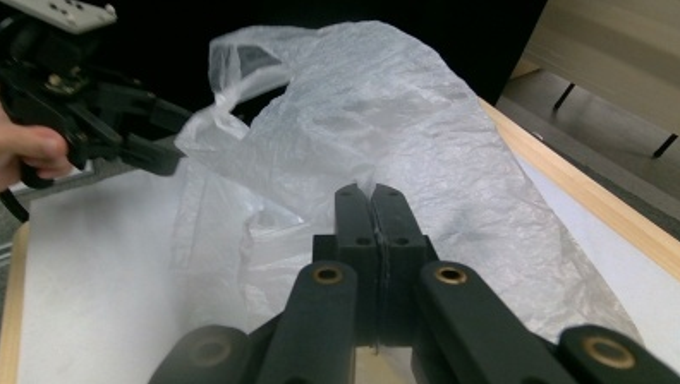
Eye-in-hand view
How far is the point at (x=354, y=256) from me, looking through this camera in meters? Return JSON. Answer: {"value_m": 0.08}
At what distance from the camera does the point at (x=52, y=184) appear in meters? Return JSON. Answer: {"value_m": 0.32}
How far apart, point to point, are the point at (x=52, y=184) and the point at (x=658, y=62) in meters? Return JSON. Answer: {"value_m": 1.56}
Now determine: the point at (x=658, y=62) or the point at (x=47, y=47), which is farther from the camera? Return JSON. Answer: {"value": "point at (x=658, y=62)"}
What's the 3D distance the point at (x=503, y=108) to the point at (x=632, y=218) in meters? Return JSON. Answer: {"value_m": 1.47}
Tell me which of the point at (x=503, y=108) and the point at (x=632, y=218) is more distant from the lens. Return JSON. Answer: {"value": "point at (x=503, y=108)"}
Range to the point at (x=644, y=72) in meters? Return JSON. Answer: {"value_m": 1.22}
